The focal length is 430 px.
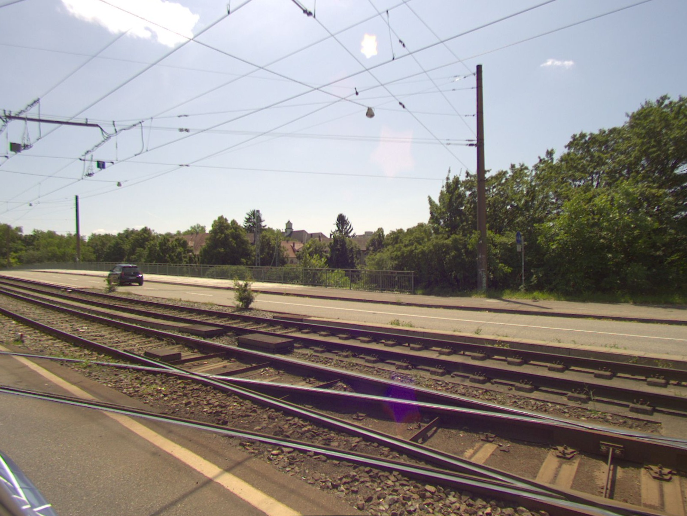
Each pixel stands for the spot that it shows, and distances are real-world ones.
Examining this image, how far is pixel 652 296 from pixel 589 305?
5.25 meters

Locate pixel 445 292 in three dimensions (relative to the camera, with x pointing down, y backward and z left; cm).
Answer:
(174, -2236, -532)

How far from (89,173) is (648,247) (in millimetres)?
25451

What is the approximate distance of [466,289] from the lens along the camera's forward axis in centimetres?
2357

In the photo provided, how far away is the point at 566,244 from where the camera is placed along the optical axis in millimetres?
19915

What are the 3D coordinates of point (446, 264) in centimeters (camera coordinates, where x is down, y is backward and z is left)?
(34, -2336, -563)

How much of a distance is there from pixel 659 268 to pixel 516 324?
41.6ft

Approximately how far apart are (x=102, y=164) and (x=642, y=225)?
82.0 ft

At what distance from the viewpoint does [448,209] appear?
25.0 m

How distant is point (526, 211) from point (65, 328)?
21.5 metres

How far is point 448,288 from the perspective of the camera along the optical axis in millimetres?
22726

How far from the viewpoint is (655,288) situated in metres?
19.8

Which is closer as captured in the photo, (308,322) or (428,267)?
(308,322)

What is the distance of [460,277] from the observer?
911 inches

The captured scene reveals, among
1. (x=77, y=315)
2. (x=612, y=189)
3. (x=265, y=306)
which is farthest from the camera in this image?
(x=612, y=189)

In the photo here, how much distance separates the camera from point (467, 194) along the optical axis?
2715 cm

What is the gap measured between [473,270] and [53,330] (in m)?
20.0

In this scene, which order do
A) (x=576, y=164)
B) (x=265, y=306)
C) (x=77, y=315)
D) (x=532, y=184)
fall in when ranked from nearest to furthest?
(x=77, y=315)
(x=265, y=306)
(x=532, y=184)
(x=576, y=164)

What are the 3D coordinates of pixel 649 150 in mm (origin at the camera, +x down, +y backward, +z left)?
(-5248, -21440, -15423)

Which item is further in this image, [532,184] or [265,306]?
[532,184]

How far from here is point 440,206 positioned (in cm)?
2552

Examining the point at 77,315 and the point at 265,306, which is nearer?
the point at 77,315

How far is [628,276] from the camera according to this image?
19.4 metres
